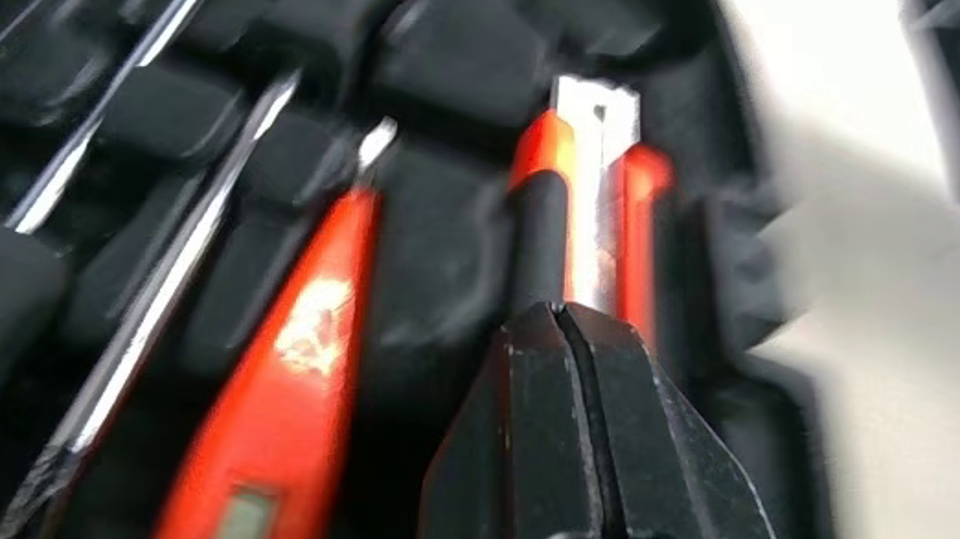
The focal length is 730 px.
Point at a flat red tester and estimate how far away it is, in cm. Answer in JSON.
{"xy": [258, 453], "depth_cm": 8.7}
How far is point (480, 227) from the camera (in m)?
0.12
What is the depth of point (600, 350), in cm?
7.6
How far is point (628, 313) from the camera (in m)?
0.11
